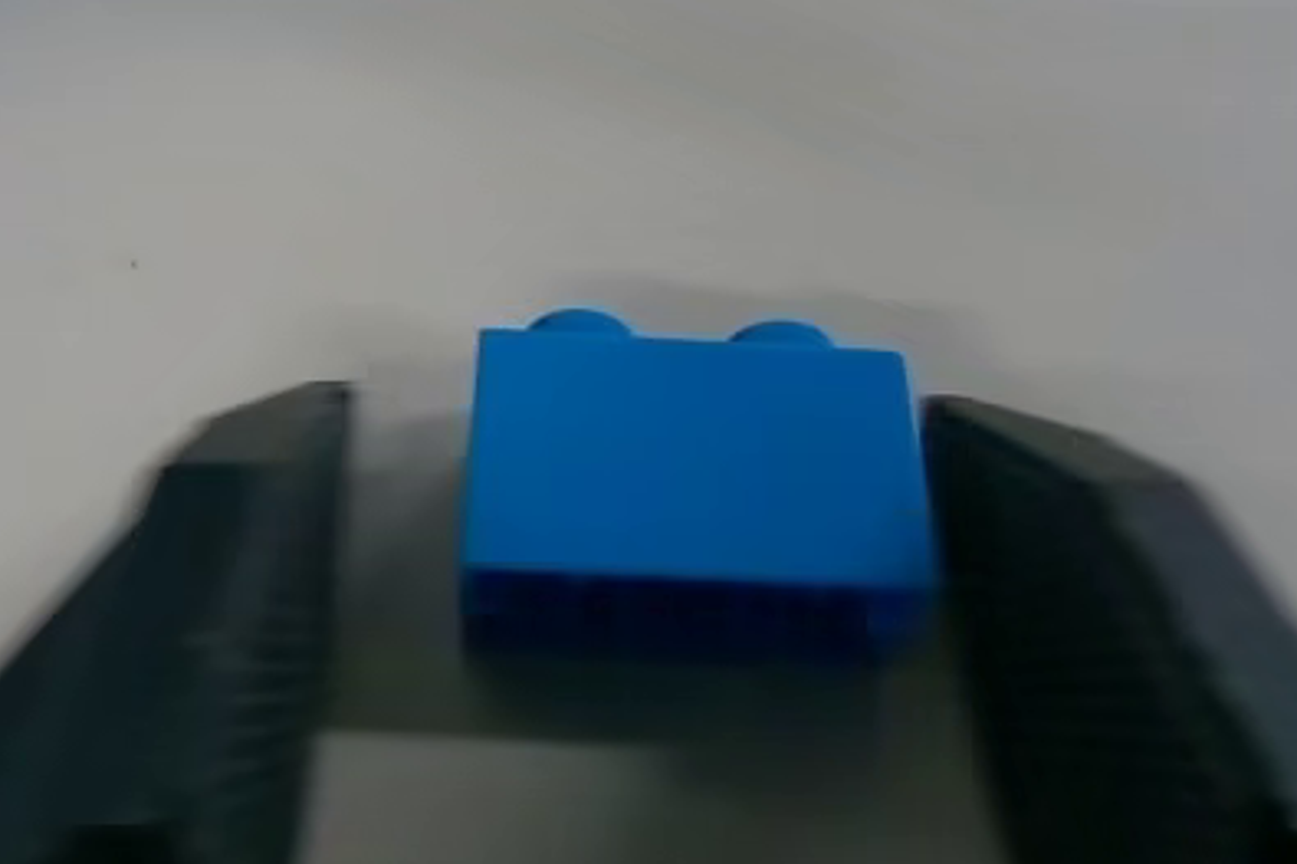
Q: Is the width of the small blue studded plastic brick at pixel [701, 487] above 6 centimeters?
A. No B. Yes
A: A
